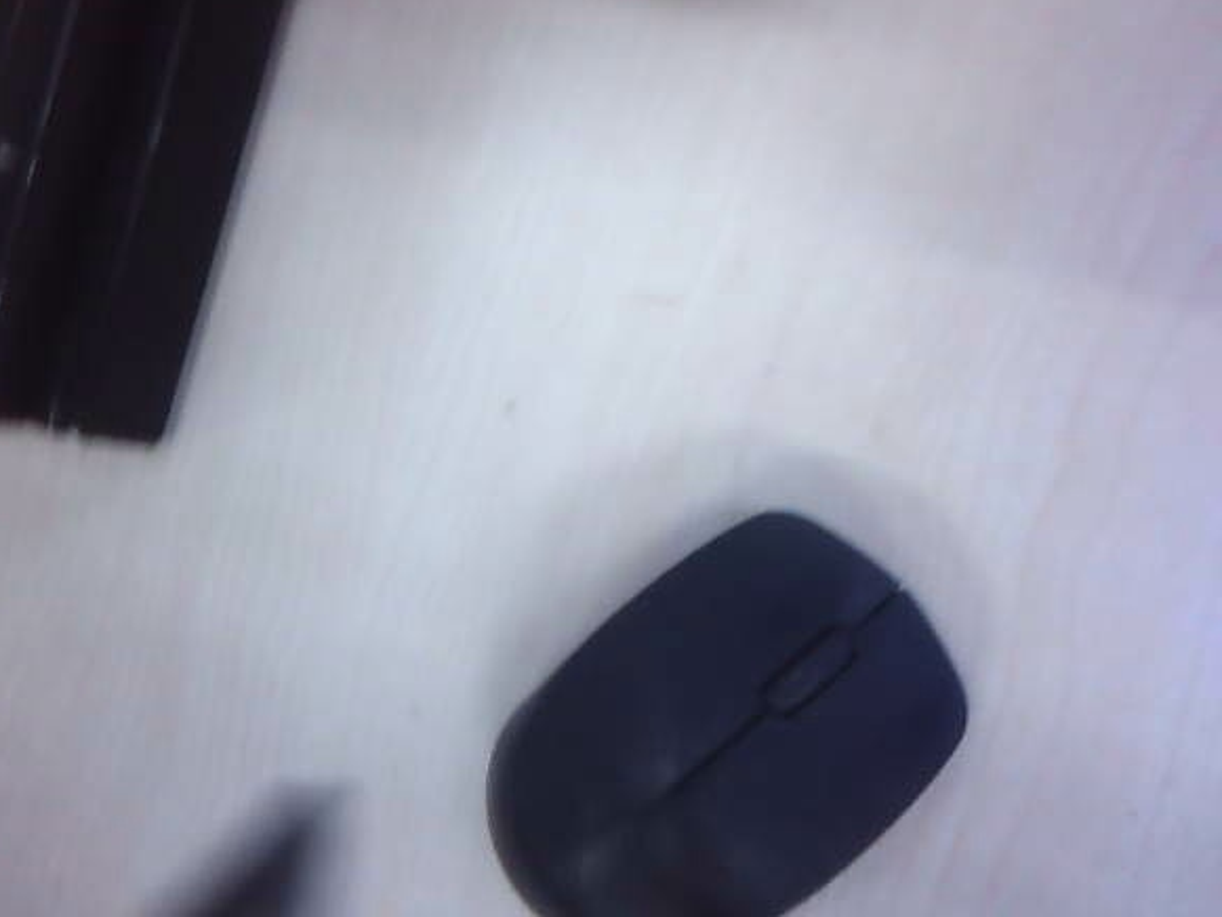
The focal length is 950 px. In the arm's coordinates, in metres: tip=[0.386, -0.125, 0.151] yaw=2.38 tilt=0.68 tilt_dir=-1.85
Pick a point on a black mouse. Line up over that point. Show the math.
Black mouse: pixel (762, 711)
Spot straight below the gripper: (676, 660)
Gap right in the picture ~ 0.016 m
Gap up in the picture ~ -0.007 m
Picture right, in the arm's axes = (cos(yaw), sin(yaw)) = (cos(2.38), sin(2.38)) = (-0.724, 0.690)
Picture up, in the arm's axes = (-sin(yaw), cos(yaw)) = (-0.690, -0.724)
Move = gap right * picture right + gap up * picture up = 0.016 * (-0.724, 0.690) + (-0.007) * (-0.690, -0.724) = (-0.007, 0.016) m
New position = tip + move = (0.386, -0.125) + (-0.007, 0.016) = (0.379, -0.109) m
Length of the move = sqrt((-0.007)**2 + 0.016**2) = 0.017 m
Lined up already (within 0.02 m)? 0.017 < 0.02, so yes
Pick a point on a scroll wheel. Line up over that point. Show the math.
Scroll wheel: pixel (827, 659)
Spot straight below the gripper: (676, 660)
Gap right in the picture ~ 0.027 m
Gap up in the picture ~ 0.002 m
Picture right, in the arm's axes = (cos(yaw), sin(yaw)) = (cos(2.38), sin(2.38)) = (-0.724, 0.690)
Picture up, in the arm's axes = (-sin(yaw), cos(yaw)) = (-0.690, -0.724)
Move = gap right * picture right + gap up * picture up = 0.027 * (-0.724, 0.690) + 0.002 * (-0.690, -0.724) = (-0.021, 0.017) m
New position = tip + move = (0.386, -0.125) + (-0.021, 0.017) = (0.365, -0.108) m
Length of the move = sqrt((-0.021)**2 + 0.017**2) = 0.027 m
Lined up already (within 0.02 m)? 0.027 >= 0.02, so no
